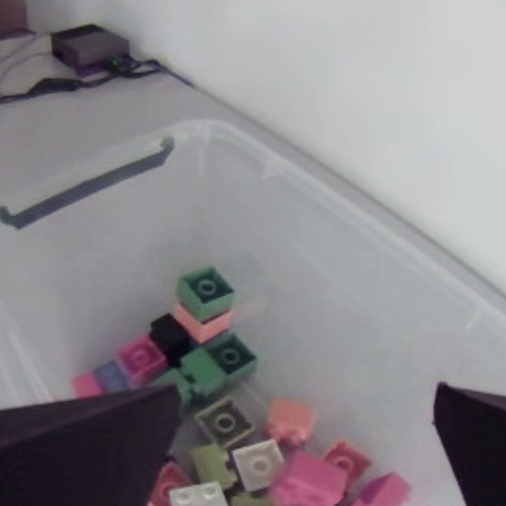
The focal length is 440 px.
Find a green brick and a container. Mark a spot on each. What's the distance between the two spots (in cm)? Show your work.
Green brick: pixel (205, 293), depth ≈ 31.3 cm
Container: pixel (371, 321), depth ≈ 24.1 cm
Gap across the image ≈ 11.3 cm
Depth gap = 31.3 - 24.1 = 7.2 cm
Total distance = √(gap across the image² + depth gap²) = √(11.3² + 7.2²) = 13.4 cm
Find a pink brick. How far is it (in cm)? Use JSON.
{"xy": [312, 480], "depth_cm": 20.8}
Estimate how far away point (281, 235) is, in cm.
26.3
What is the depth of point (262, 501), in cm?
24.6
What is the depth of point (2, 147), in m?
0.522
